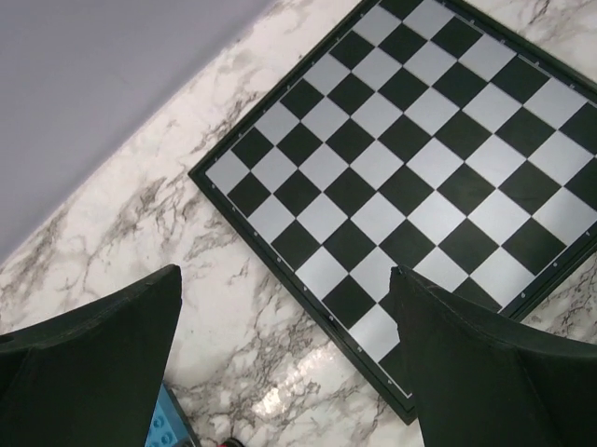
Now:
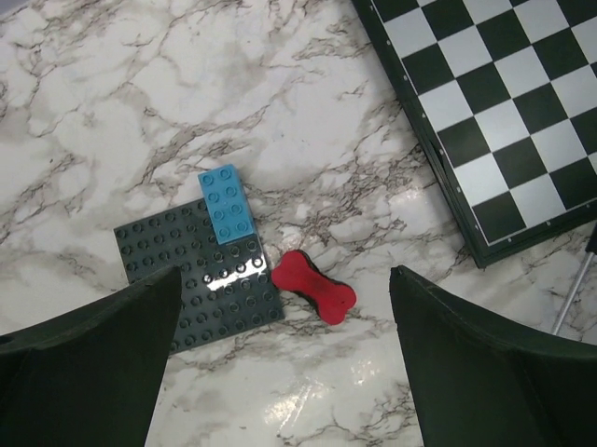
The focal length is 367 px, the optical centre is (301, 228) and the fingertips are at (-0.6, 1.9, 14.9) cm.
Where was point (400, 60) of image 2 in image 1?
[270, 246]
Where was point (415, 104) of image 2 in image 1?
[294, 281]
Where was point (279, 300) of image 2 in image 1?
out of view
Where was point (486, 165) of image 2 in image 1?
[374, 316]
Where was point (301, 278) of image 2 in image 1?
out of view
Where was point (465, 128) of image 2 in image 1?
[345, 289]
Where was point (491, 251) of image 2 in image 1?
[411, 404]
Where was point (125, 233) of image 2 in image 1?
out of view
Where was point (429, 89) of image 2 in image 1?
[302, 263]
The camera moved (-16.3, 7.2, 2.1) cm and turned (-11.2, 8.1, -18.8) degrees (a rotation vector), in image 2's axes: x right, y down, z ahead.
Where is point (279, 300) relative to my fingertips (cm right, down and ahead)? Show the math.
Match in image 1: out of view, so can't triangulate
Depth ≈ 33.0 cm
Right of the camera = (x − centre x) × depth ÷ focal length = (279 − 301) × 33.0 ÷ 367 = -2.0 cm
Down from the camera = (y − centre y) × depth ÷ focal length = (300 − 228) × 33.0 ÷ 367 = 6.5 cm
From the fingertips = (right, down, depth) − fingertips = (-2.0, 6.5, 33.0) − (-0.6, 1.9, 14.9) = (-1.4, 4.6, 18.1) cm
Is that point where the fingertips would close? no
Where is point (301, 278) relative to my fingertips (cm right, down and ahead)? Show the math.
Match in image 1: out of view, so can't triangulate
Depth ≈ 31.7 cm
Right of the camera = (x − centre x) × depth ÷ focal length = (301 − 301) × 31.7 ÷ 367 = 0.0 cm
Down from the camera = (y − centre y) × depth ÷ focal length = (278 − 228) × 31.7 ÷ 367 = 4.3 cm
From the fingertips = (right, down, depth) − fingertips = (0.0, 4.3, 31.7) − (-0.6, 1.9, 14.9) = (0.6, 2.4, 16.8) cm
Is that point where the fingertips would close? no
